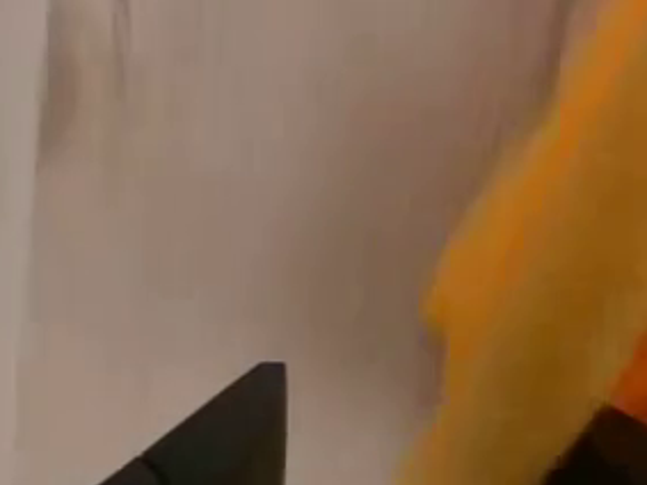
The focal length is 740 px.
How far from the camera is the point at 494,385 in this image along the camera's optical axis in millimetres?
85

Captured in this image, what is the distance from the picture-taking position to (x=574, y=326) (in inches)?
3.19

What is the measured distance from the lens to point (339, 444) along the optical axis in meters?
0.140

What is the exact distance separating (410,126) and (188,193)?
4.2 cm

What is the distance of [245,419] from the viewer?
84 millimetres

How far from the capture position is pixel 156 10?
0.134 m

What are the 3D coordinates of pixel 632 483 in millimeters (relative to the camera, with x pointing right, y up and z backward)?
(29, -23, -69)

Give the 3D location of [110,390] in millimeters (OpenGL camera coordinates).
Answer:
(-41, -29, -145)

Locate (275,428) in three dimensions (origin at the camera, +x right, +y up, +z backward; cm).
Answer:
(-0.6, -2.3, -9.0)

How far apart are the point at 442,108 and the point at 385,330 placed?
0.041m

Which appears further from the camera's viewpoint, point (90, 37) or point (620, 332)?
point (90, 37)

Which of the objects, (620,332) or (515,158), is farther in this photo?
(515,158)

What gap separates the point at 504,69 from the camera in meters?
0.128

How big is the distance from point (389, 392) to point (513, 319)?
57 mm

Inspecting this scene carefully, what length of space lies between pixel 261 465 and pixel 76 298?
7.3 cm

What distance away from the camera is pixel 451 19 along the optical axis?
0.128 m

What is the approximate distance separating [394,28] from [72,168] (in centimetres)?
6.4

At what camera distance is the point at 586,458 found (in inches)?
3.10

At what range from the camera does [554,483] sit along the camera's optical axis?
8.6 cm

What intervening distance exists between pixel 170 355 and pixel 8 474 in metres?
0.044

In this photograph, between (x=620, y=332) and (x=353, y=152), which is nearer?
(x=620, y=332)
